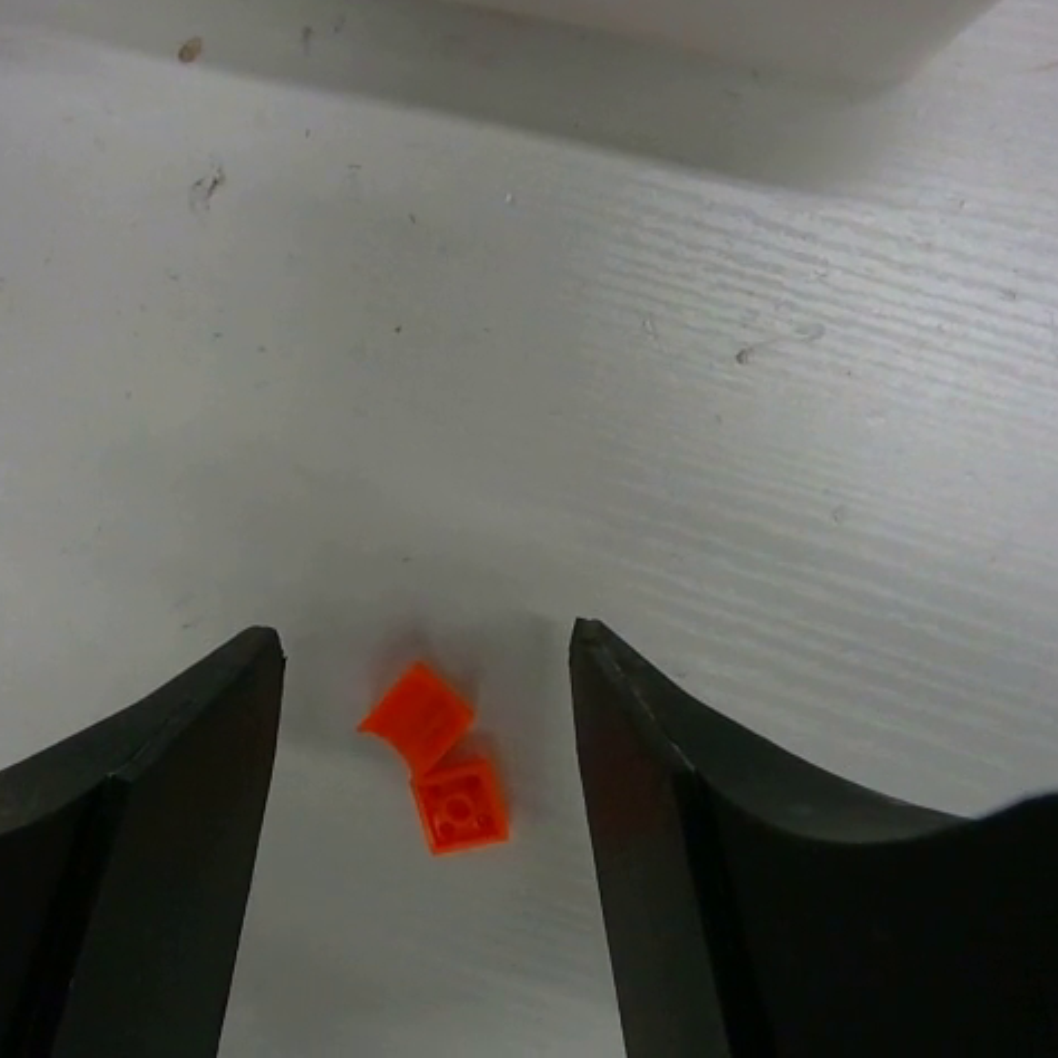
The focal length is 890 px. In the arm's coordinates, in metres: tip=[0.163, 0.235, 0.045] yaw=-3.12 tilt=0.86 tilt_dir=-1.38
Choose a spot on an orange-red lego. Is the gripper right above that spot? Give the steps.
Orange-red lego: pixel (463, 811)
Spot straight below the gripper: (453, 622)
Error right in the image ≈ 0.002 m
Error up in the image ≈ -0.037 m
Image right, in the arm's axes = (cos(yaw), sin(yaw)) = (cos(-3.12), sin(-3.12)) = (-1.000, -0.022)
Image up, in the arm's axes = (-sin(yaw), cos(yaw)) = (0.022, -1.000)
Move = error right * image right + error up * image up = 0.002 * (-1.000, -0.022) + (-0.037) * (0.022, -1.000) = (-0.003, 0.037) m
Target = tip + move = (0.163, 0.235) + (-0.003, 0.037) = (0.160, 0.272) m
Length of the move = sqrt((-0.003)^2 + 0.037^2) = 0.037 m
Lined up (within 0.02 m)? 0.037 >= 0.02, so no
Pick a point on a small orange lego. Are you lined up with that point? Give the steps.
Small orange lego: pixel (422, 717)
Spot straight below the gripper: (453, 622)
Error right in the image ≈ -0.005 m
Error up in the image ≈ -0.018 m
Image right, in the arm's axes = (cos(yaw), sin(yaw)) = (cos(-3.12), sin(-3.12)) = (-1.000, -0.022)
Image up, in the arm's axes = (-sin(yaw), cos(yaw)) = (0.022, -1.000)
Move = error right * image right + error up * image up = -0.005 * (-1.000, -0.022) + (-0.018) * (0.022, -1.000) = (0.005, 0.018) m
Target = tip + move = (0.163, 0.235) + (0.005, 0.018) = (0.168, 0.253) m
Length of the move = sqrt(0.005^2 + 0.018^2) = 0.019 m
Lined up (within 0.02 m)? 0.019 < 0.02, so yes
